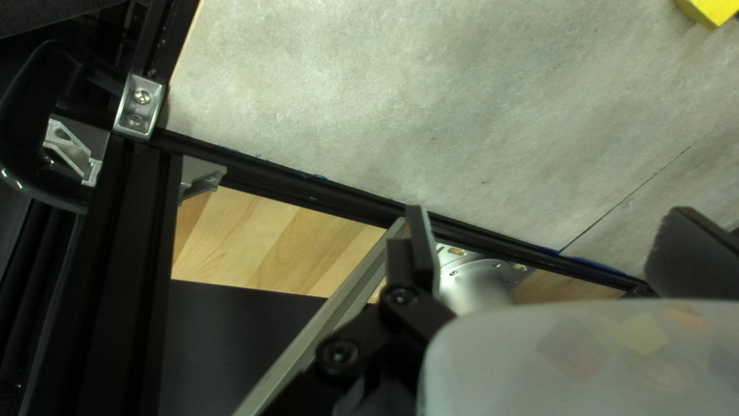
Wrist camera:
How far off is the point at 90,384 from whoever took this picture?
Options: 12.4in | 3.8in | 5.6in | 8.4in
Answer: 5.6in
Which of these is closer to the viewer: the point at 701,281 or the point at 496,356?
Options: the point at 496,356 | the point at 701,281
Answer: the point at 496,356
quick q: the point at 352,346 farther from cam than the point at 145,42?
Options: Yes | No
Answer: No
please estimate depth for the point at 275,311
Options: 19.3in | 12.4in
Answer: 19.3in
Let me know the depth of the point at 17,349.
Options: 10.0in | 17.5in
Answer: 17.5in
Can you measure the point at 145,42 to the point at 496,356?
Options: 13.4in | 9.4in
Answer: 9.4in
